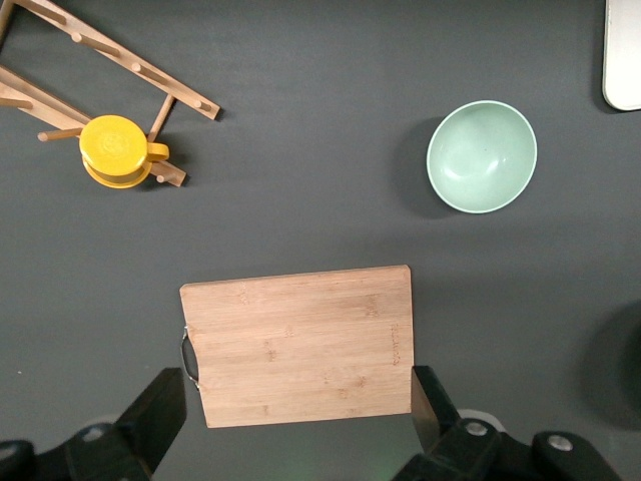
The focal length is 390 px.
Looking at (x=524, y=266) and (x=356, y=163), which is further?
(x=524, y=266)

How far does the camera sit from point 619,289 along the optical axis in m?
0.57

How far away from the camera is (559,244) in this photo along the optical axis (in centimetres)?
55.2

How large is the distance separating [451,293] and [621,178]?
0.28 metres

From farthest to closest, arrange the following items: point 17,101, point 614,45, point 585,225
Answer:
point 585,225
point 614,45
point 17,101

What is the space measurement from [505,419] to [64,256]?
72.2cm

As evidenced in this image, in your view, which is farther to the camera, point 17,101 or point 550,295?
point 550,295

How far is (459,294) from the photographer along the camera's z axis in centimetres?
57.0

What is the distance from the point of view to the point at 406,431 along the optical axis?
626 mm

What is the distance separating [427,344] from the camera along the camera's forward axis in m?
0.59

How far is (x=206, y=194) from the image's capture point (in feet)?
1.76

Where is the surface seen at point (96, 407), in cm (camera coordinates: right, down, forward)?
(-36.4, 26.1, 61.7)

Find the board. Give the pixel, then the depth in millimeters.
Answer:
(301, 342), 575 millimeters

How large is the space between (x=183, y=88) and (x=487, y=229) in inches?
17.57

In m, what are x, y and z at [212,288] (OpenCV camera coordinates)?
(-0.158, 0.062, 0.555)

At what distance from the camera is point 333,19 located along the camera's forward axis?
48.4 cm

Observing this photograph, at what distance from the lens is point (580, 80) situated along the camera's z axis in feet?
1.64

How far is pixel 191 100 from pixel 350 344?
396mm
